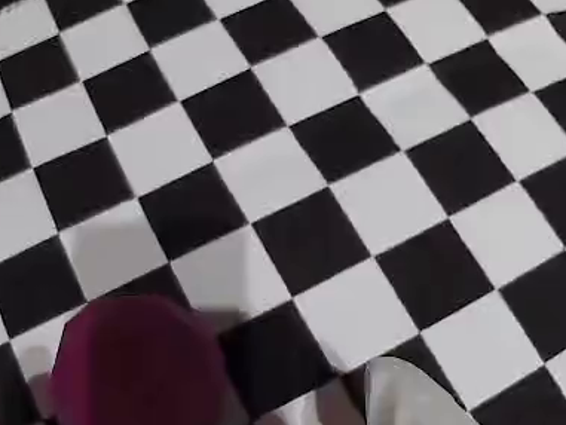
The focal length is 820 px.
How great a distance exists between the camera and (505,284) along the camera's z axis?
0.579 ft

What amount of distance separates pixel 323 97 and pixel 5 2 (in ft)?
0.340

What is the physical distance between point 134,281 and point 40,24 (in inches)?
3.49

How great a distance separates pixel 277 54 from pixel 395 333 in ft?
0.265

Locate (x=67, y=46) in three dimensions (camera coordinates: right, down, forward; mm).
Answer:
(-60, -46, 215)

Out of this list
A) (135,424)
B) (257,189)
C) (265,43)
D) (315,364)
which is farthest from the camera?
(265,43)

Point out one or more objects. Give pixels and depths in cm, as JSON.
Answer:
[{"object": "pink ball", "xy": [137, 375], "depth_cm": 14.1}]

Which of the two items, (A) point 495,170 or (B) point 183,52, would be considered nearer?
(A) point 495,170

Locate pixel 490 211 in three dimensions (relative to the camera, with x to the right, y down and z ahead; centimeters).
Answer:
(4.8, 0.0, 18.5)

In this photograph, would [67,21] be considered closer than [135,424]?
No

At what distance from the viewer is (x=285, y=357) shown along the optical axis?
17.1 centimetres

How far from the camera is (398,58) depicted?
0.207 metres

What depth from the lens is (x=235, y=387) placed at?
0.552ft

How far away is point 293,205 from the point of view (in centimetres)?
18.8

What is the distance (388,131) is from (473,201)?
0.027 meters

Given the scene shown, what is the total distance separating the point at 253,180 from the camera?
0.191 m

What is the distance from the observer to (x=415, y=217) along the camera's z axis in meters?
0.185

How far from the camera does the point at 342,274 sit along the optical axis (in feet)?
0.588
